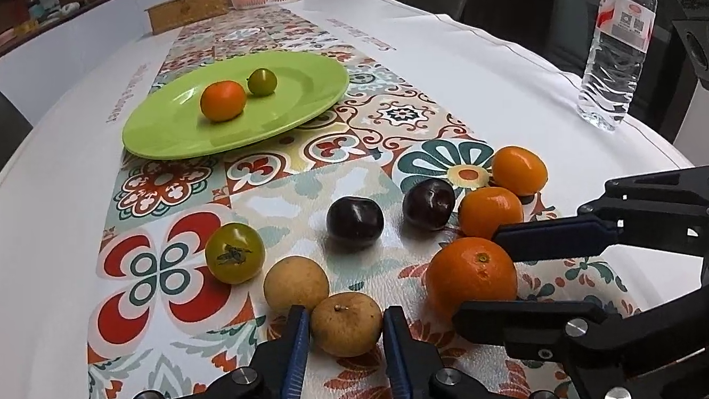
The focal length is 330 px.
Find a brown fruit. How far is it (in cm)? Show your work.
Position in the image: (348, 320)
Edge pixels: (346, 292), (346, 357)
Size in pixels = 357 − 292 = 65 px
Physical size ≈ 2.4 cm
Depth = focal length × physical size / size in pixels = 330 × 2.4 / 65 = 12.2 cm
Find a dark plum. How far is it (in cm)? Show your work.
Position in the image: (428, 205)
Edge pixels: (404, 195), (452, 211)
Size in pixels = √((452 − 404)² + (211 − 195)²) = 51 px
Physical size ≈ 2.6 cm
Depth = focal length × physical size / size in pixels = 330 × 2.6 / 51 = 16.8 cm
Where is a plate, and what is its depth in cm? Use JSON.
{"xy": [167, 128], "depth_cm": 25.8}
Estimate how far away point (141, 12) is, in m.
1.262
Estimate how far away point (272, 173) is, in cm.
21.1
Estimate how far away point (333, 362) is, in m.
0.127
